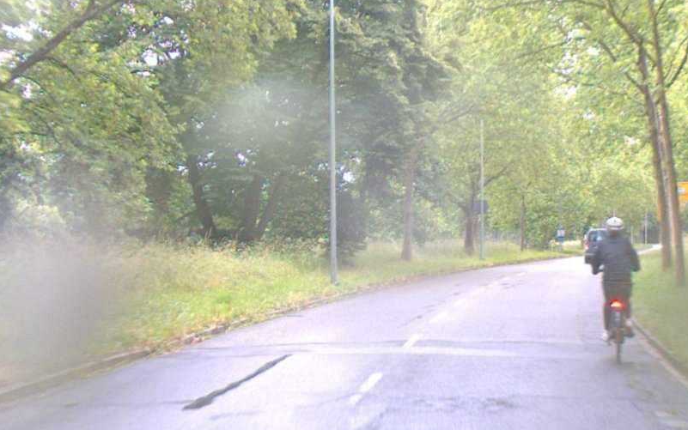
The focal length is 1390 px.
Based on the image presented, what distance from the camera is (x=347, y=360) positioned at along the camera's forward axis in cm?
1795

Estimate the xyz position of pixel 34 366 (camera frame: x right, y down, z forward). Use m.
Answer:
(-3.58, 1.70, 16.59)

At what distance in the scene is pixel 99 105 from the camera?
3592cm

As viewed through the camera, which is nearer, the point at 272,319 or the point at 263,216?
the point at 272,319

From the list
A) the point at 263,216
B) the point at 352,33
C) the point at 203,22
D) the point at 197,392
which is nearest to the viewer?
the point at 197,392

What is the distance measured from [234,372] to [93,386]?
1.88 metres

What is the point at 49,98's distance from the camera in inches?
1385

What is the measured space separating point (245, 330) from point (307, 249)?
1239 inches

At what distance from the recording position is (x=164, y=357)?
19935mm

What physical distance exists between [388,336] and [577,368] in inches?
228

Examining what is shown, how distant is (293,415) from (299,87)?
38.0 metres

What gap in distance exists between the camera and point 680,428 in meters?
11.4

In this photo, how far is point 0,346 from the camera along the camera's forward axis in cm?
1786

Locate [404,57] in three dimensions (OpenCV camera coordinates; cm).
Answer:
(215, -539, 4976)

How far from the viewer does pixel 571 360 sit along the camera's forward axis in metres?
17.9

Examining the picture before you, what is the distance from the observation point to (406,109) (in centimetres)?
5029

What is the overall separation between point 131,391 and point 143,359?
13.0 feet

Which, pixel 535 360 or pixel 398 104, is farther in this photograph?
pixel 398 104

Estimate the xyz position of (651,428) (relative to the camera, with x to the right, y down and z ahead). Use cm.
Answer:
(255, 170, 1134)

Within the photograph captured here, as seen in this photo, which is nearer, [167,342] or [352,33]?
[167,342]

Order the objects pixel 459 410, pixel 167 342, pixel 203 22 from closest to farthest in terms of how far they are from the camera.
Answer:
pixel 459 410 < pixel 167 342 < pixel 203 22

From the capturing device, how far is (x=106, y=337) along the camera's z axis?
20.3 meters

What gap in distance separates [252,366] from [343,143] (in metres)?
32.0
